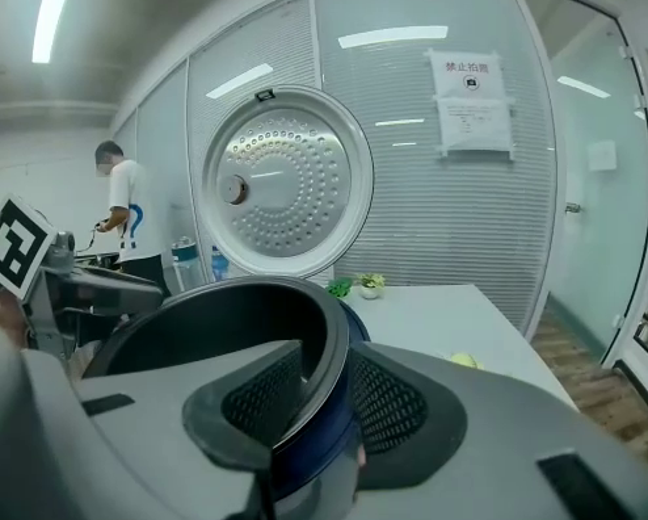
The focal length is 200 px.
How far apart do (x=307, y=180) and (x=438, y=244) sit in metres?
0.794

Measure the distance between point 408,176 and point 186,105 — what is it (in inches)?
64.94

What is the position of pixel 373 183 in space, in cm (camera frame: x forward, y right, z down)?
(21.2, 5.7, -8.7)

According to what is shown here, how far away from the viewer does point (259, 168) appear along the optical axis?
254 millimetres

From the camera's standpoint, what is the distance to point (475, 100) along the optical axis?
1.781ft

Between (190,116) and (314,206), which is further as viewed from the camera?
(190,116)

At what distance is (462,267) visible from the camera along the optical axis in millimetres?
811

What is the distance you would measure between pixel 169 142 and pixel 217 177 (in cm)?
169.4

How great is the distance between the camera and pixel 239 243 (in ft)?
0.959

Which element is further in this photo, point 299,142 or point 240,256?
point 240,256

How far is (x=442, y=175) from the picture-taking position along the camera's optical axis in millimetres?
721

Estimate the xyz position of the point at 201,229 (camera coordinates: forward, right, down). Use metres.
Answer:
(1.355, -0.935, -0.223)

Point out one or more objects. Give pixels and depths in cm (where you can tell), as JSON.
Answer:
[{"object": "glass wall", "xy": [563, 198]}, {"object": "notice", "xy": [472, 105], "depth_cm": 55.6}]

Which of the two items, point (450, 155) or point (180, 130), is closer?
point (450, 155)

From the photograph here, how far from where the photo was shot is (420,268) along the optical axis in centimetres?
88.5

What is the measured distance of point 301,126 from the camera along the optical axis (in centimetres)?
22.4

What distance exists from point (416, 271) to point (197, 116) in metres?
1.727

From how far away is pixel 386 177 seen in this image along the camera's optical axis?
810 mm
